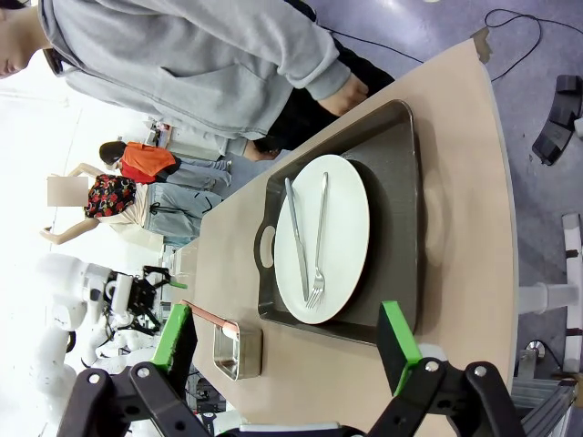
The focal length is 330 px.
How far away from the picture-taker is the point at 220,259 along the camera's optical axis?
3.253 ft

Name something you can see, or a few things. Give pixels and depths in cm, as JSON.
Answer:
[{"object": "white plate", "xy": [337, 237], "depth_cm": 46.6}, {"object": "dark tray", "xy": [401, 209], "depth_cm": 38.5}]

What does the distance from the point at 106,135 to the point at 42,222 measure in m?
1.603

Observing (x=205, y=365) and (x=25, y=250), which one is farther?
(x=25, y=250)

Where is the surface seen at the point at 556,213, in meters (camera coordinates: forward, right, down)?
(0.837, 0.863, -0.034)

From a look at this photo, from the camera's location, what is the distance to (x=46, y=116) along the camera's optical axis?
3738 mm

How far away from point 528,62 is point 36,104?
18.532 ft

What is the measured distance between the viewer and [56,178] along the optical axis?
1665mm

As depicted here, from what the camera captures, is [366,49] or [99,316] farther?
[366,49]

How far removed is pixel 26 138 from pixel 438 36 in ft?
16.461

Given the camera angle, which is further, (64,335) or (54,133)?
(54,133)

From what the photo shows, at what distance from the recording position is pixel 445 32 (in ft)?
4.300

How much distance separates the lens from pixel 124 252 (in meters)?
3.846

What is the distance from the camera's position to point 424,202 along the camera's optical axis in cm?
35.8

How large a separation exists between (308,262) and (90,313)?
45.5 cm

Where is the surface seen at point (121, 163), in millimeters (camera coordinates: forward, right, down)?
(3834, -2207, -781)

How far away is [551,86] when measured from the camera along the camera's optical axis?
854mm

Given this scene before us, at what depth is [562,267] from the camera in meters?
0.793
